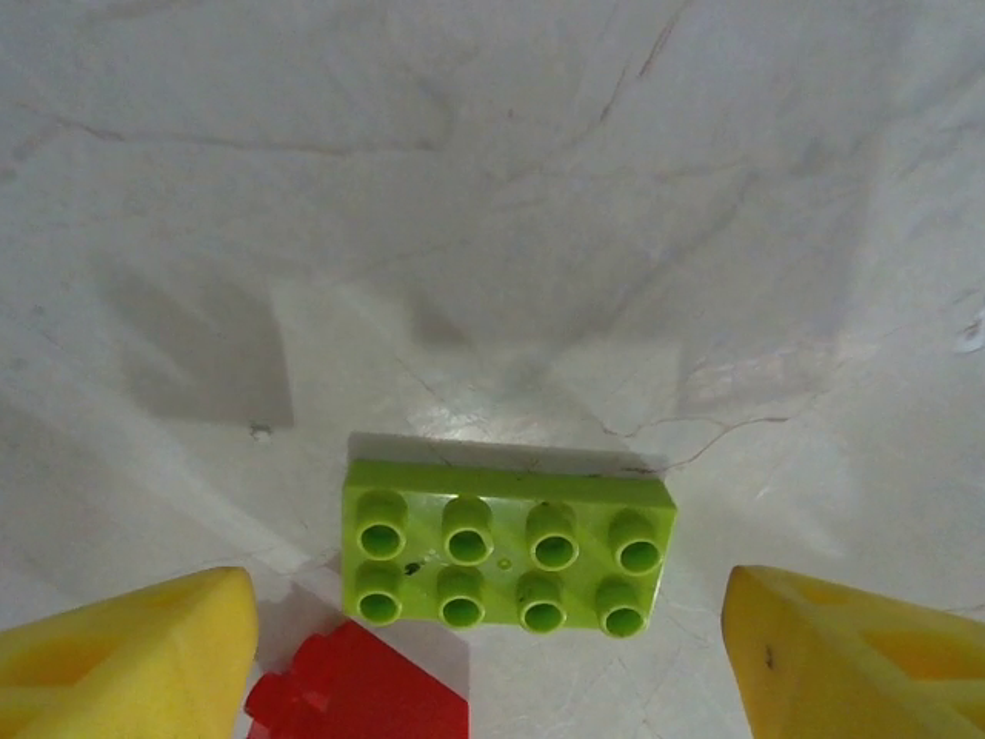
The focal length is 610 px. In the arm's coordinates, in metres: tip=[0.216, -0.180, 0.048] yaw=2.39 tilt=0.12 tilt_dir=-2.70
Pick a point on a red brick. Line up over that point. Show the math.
Red brick: pixel (357, 696)
Where the gripper would land: (483, 526)
Error right in the image ≈ -0.026 m
Error up in the image ≈ -0.038 m
Image right, in the arm's axes = (cos(yaw), sin(yaw)) = (cos(2.39), sin(2.39)) = (-0.731, 0.683)
Image up, in the arm's axes = (-sin(yaw), cos(yaw)) = (-0.683, -0.731)
Move = error right × image right + error up × image up = -0.026 × (-0.731, 0.683) + (-0.038) × (-0.683, -0.731) = (0.045, 0.010) m
Goal = tip + move = (0.216, -0.180) + (0.045, 0.010) = (0.261, -0.170) m
Length of the move = √(0.045² + 0.010²) = 0.046 m
Lined up to begin with (within 0.02 m)? 0.046 ≥ 0.02, so no
